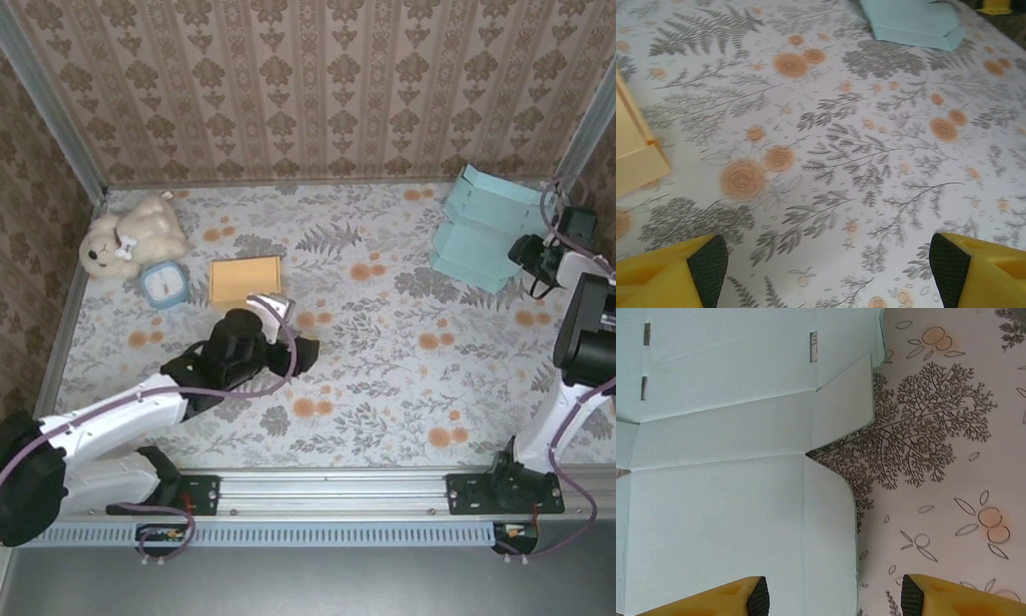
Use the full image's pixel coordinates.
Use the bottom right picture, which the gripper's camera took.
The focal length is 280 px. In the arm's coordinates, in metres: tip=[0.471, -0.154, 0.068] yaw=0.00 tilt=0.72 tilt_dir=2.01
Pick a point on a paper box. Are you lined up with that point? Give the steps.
Paper box: at (729, 488)
Spot straight below the gripper: (870, 571)
Error right in the image ≈ -0.088 m
Error up in the image ≈ 0.048 m
Image right, in the arm's axes = (cos(yaw), sin(yaw)) = (cos(0.00), sin(0.00)) = (1.000, 0.000)
Image up, in the arm's axes = (-sin(yaw), cos(yaw)) = (0.000, 1.000)
Move = error right · image right + error up · image up = -0.088 · (1.000, 0.000) + 0.048 · (0.000, 1.000) = (-0.088, 0.048) m
Target = tip + move = (0.471, -0.154) + (-0.088, 0.048) = (0.383, -0.106) m
Length of the move = √((-0.088)² + 0.048²) = 0.100 m
Lined up (within 0.02 m)? 0.100 ≥ 0.02, so no
